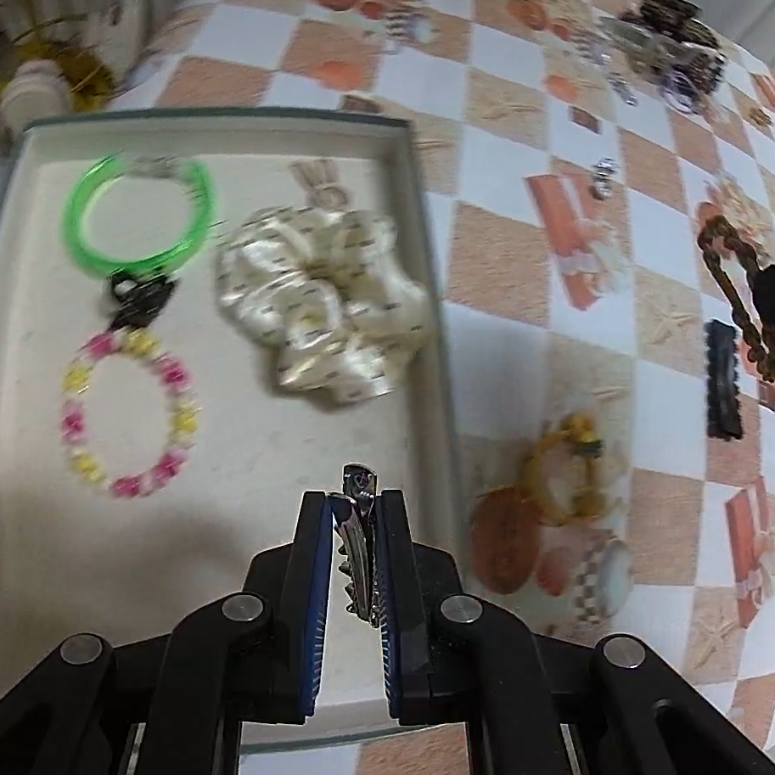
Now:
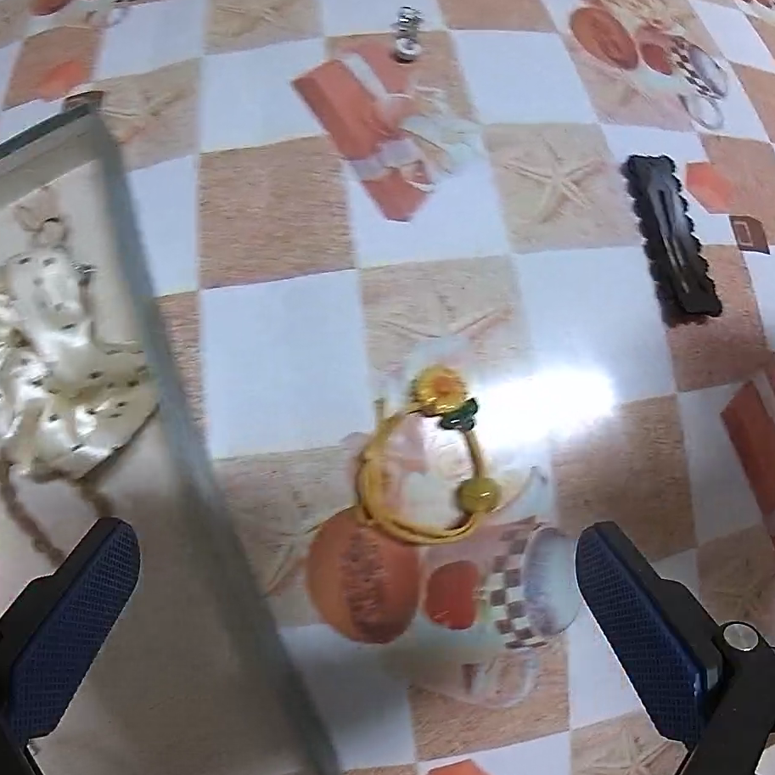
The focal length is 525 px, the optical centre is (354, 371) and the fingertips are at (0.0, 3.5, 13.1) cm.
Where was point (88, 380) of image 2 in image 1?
[401, 331]
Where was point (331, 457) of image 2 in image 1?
[505, 450]
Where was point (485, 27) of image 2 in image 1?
[647, 193]
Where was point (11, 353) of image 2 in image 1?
[315, 282]
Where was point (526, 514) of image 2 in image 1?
[608, 527]
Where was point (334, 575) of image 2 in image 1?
[488, 534]
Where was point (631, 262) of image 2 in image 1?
[698, 388]
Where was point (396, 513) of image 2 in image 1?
[540, 499]
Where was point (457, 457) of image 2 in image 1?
[580, 475]
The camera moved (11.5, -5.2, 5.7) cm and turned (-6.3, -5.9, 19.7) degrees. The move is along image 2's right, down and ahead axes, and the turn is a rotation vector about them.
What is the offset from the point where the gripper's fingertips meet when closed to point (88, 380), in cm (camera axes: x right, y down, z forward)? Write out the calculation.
In image 1: (401, 331)
Lens distortion: too large to triangulate
Depth: about 14.8 cm
Right of the camera: about -8.2 cm
Down from the camera: about 0.3 cm
From the fingertips = (right, down, depth) - fingertips = (-8.2, 0.3, 14.8) - (0.0, 3.5, 13.1) = (-8.2, -3.2, 1.7) cm
If I closed now, would that point be between the fingertips? no
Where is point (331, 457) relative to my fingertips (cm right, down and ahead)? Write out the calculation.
In image 1: (505, 450)
Lens distortion: small
With the camera's turn undone = (505, 450) rotated by (6.3, 5.9, -19.7) degrees = (572, 328)
Shift in x = 572 - 331 = 241 px
Pixels from centre = 572 - 354 = 218 px
Depth = (focal length * move right - pixels from centre * move ahead) / shift = (525 * 11.5 - 218 * 5.7) / 241 = (6037.5 - 1242.6) / 241 = 4794.9 / 241 = 19.9 cm
Right of the camera = (x - centre x) * depth / focal length = (331 - 354) * 19.9 / 525 = -0.9 cm
Down from the camera = (y - centre y) * depth / focal length = (457 - 371) * 19.9 / 525 = 3.3 cm
From the fingertips = (right, down, depth) - fingertips = (-0.9, 3.3, 19.9) - (0.0, 3.5, 13.1) = (-0.9, -0.2, 6.8) cm
If I closed now, would that point be between the fingertips? no
